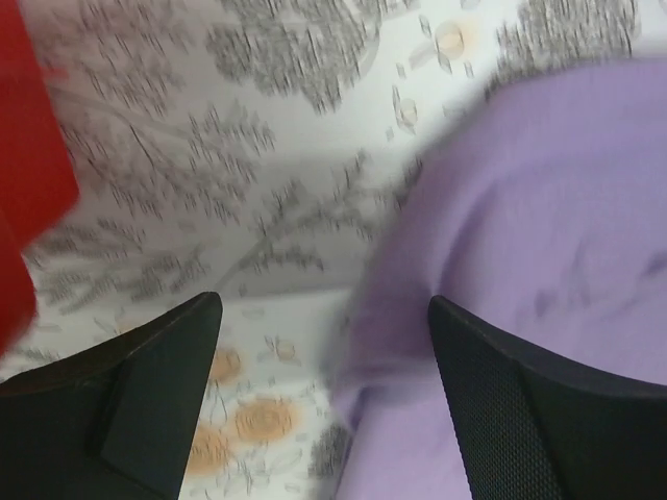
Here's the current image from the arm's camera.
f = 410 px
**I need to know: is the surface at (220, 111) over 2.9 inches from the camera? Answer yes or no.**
yes

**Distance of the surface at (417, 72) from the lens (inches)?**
5.4

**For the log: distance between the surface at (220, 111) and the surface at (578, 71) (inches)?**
4.9

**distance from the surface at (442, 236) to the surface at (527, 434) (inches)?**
3.2

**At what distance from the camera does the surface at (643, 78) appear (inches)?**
5.6

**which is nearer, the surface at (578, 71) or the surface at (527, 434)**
surface at (527, 434)

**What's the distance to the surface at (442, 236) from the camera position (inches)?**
5.7

